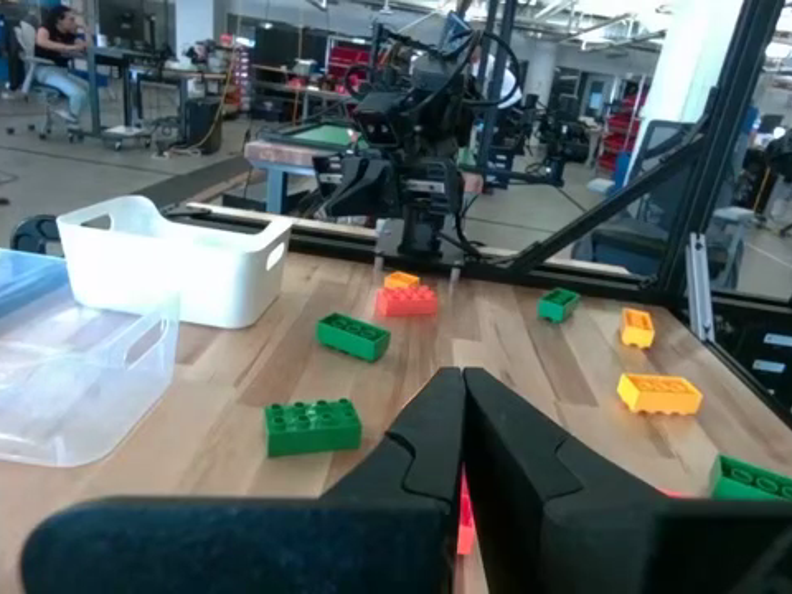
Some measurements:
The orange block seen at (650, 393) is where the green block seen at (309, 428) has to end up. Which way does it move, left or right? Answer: right
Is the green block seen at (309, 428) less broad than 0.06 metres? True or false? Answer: true
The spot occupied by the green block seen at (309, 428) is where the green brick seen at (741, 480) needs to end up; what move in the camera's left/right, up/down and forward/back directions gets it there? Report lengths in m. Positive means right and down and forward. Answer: [-0.30, -0.04, 0.00]
